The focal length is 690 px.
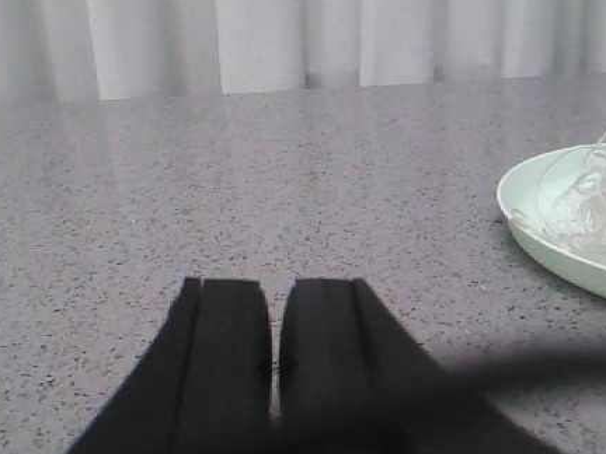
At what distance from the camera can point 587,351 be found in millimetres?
278

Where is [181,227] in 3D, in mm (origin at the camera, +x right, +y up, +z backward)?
(-73, 0, -412)

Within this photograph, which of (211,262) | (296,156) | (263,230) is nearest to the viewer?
(211,262)

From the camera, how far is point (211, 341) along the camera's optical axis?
9.4cm

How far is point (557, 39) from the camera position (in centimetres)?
71.5

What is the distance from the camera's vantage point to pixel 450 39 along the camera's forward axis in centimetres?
72.8

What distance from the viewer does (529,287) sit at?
324 millimetres

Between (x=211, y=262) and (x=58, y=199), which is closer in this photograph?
(x=211, y=262)

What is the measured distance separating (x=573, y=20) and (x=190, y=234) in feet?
1.700

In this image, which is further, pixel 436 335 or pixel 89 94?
pixel 89 94

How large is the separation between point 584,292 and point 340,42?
1.568ft

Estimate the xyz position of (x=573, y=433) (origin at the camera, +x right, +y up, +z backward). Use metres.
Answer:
(0.088, -0.067, -0.238)

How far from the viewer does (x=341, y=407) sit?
8.4 centimetres

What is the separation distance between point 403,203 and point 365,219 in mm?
32

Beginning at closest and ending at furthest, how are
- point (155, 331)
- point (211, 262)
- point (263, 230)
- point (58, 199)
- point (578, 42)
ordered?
1. point (155, 331)
2. point (211, 262)
3. point (263, 230)
4. point (58, 199)
5. point (578, 42)

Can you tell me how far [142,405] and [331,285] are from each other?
4.1 centimetres

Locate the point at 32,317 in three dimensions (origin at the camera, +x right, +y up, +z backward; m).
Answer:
(-0.128, -0.043, -0.328)

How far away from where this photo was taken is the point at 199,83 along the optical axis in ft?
2.464

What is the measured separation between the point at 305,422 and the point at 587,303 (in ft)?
0.845

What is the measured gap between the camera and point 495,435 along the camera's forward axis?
75mm

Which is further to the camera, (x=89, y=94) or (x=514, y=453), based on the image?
(x=89, y=94)

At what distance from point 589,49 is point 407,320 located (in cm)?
54.2

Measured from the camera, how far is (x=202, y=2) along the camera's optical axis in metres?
0.711
